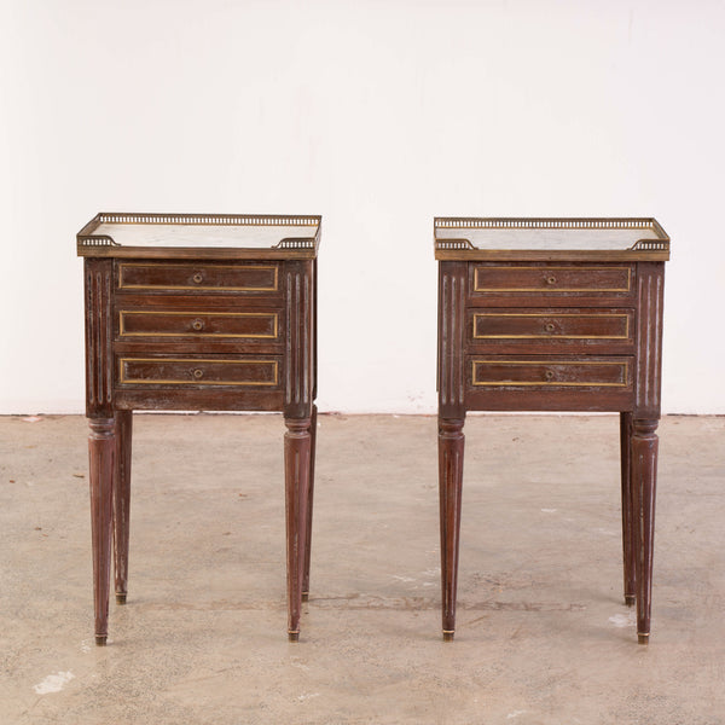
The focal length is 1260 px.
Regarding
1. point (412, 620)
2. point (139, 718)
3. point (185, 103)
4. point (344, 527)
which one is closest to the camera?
point (139, 718)

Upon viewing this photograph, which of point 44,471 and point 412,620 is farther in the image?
point 44,471

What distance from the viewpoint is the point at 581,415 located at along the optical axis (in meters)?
6.88

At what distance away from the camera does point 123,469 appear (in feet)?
13.1

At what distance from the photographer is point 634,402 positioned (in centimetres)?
358

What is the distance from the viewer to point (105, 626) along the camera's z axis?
365cm

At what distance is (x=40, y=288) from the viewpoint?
6848mm

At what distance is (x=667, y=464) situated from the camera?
5.84 m

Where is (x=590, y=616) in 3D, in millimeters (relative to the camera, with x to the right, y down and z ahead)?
(705, 787, 3906)

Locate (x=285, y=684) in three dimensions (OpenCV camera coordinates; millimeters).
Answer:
(-206, 864, 3387)

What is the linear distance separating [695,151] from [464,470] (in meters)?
2.35

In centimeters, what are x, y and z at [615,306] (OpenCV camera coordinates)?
(71, -16, 354)

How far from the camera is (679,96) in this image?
675 centimetres

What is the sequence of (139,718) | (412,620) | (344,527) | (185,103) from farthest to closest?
(185,103) > (344,527) > (412,620) > (139,718)

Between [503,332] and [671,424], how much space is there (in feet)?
11.2

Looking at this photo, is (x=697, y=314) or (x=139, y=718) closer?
(x=139, y=718)

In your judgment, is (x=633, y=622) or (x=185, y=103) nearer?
(x=633, y=622)

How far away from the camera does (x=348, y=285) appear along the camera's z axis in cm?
688

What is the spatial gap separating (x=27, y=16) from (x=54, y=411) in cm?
212

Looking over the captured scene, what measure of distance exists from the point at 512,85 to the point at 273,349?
3.65 m

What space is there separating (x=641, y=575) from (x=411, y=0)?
13.1ft

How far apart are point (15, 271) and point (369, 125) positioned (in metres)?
2.07

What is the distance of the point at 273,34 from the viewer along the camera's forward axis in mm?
6707
